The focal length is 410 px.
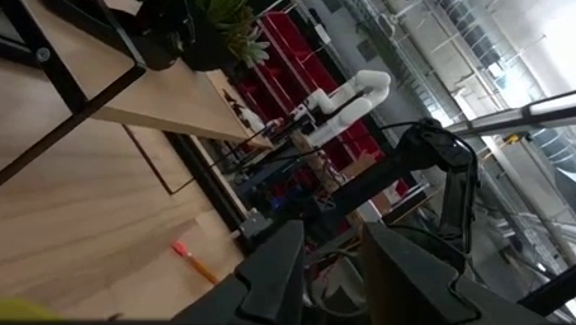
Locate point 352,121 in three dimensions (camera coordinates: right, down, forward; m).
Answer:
(0.388, -0.247, 2.477)

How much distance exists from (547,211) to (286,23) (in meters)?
3.080

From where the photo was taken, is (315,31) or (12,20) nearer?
(12,20)

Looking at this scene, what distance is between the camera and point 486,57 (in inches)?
141.39

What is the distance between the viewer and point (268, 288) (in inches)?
2.66

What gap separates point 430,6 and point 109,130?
412.5 cm

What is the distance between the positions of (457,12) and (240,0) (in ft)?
12.074

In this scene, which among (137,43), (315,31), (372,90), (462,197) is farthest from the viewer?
(315,31)

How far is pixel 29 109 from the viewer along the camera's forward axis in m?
0.436

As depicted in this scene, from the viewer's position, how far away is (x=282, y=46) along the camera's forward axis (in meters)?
3.714

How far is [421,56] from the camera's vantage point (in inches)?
165.21

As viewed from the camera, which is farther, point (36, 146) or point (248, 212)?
point (248, 212)

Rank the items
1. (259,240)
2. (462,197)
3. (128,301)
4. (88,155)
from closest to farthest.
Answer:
(128,301) → (88,155) → (462,197) → (259,240)

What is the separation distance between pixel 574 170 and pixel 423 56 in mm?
1747

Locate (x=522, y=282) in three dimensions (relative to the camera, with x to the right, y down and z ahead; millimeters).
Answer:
(2447, 1254, 4167)

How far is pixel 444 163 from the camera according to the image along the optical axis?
66.4cm

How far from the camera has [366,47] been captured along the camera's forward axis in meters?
4.325

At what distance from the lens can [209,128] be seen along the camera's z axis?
42.0cm

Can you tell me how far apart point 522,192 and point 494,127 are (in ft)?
3.608

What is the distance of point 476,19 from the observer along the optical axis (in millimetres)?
3519

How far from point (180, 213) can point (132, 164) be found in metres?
0.101

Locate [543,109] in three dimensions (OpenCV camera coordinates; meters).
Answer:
(1.623, -0.334, 2.550)

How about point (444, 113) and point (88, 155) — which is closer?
point (88, 155)
